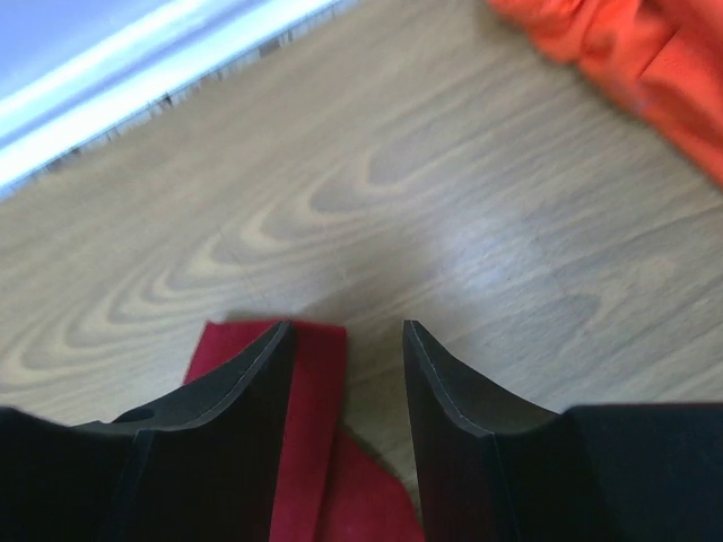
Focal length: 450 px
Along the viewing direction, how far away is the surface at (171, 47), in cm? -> about 17.1 cm
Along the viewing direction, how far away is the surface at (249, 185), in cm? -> about 16.5 cm
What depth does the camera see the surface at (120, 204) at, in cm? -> about 16.9 cm
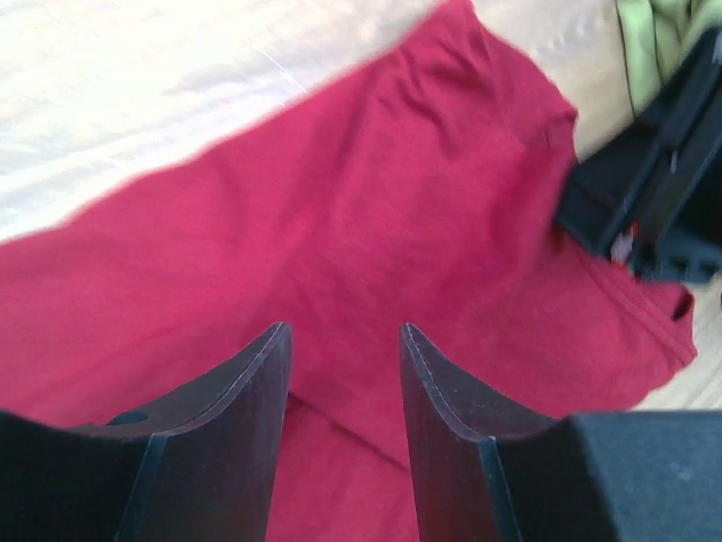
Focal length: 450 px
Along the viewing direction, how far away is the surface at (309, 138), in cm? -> about 23.7 cm
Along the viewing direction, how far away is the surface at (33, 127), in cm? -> about 20.4 cm
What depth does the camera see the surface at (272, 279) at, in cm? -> about 21.9 cm
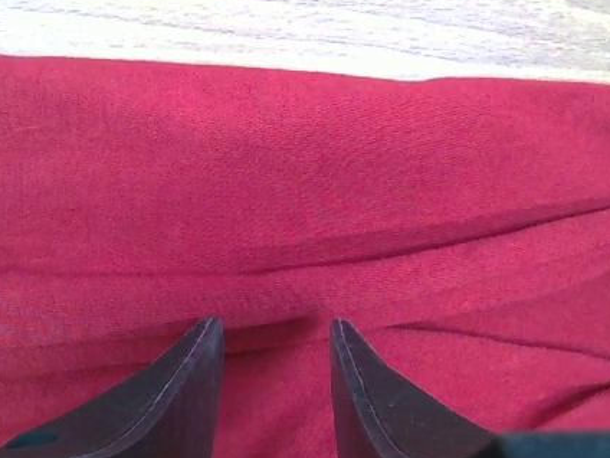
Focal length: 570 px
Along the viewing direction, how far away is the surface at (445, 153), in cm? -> about 17.7 cm
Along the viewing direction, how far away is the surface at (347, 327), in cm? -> about 13.3 cm
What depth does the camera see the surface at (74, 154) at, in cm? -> about 14.9 cm
